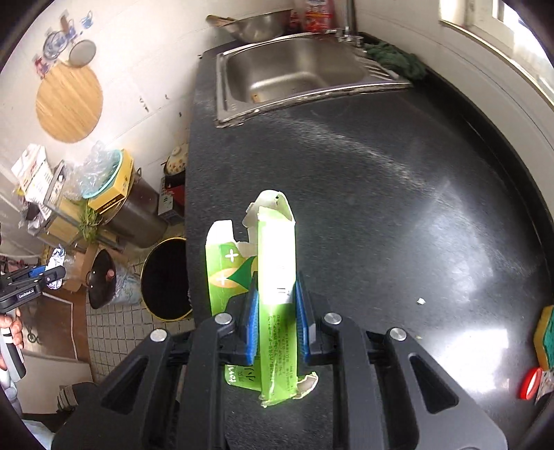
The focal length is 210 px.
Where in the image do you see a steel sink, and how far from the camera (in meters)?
[294,72], 0.606 meters

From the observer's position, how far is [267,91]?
61.9 centimetres

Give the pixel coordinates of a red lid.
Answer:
(528, 383)

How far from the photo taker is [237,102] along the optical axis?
0.351 m

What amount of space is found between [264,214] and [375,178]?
0.171 metres

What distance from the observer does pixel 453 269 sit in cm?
16.8

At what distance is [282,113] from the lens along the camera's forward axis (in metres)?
0.308

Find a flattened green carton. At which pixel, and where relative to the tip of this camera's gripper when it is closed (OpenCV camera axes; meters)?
(275,277), offset (-0.003, -0.011, -0.020)

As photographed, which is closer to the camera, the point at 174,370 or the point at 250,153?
the point at 174,370

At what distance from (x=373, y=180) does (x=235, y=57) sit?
63.0 cm

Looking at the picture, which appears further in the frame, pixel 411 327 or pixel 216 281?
pixel 411 327

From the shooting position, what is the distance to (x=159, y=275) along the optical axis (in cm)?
60.2

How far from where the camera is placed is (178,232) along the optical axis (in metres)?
1.206

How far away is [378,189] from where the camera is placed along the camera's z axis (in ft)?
0.729

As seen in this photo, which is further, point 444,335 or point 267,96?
point 267,96

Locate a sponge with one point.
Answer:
(544, 335)

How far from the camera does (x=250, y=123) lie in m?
0.312

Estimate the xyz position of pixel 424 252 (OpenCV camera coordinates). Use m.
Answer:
(0.153, 0.024, 0.184)

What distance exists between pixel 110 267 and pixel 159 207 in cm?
46.1

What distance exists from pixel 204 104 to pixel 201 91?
83 millimetres

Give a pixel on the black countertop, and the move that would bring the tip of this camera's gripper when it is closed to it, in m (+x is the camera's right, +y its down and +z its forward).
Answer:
(381,193), offset (0.115, -0.076, 0.090)

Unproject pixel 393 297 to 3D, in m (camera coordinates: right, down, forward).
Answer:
(0.110, 0.065, 0.174)
